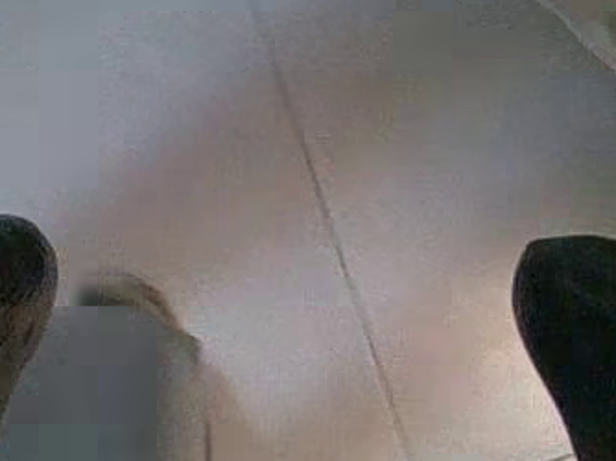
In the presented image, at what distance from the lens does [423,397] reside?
604 millimetres

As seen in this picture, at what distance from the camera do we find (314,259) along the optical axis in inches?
23.54

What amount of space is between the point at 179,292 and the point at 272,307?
0.073 meters

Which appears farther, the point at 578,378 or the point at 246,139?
the point at 246,139

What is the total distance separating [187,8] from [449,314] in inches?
12.60

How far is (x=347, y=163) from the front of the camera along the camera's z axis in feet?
1.982

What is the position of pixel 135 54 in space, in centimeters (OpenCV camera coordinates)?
(-13.7, -14.1, 58.1)

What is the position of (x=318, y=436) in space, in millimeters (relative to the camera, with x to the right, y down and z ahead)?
(7, 160, 594)

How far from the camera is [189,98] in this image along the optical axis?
0.587 m

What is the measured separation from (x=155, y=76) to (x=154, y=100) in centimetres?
1.9

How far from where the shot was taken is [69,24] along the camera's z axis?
0.575 m

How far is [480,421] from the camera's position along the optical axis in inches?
23.97

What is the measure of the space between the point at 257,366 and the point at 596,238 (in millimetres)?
509

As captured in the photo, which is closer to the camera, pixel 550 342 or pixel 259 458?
pixel 550 342

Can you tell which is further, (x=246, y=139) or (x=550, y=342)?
(x=246, y=139)

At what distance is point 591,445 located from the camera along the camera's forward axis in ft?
0.300

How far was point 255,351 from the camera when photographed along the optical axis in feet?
1.932

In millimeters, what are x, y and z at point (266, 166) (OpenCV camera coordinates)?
(-34, -51, 596)

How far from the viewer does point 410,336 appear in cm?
60.5

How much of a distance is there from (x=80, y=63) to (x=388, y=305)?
310mm

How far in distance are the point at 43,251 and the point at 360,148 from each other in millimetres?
517
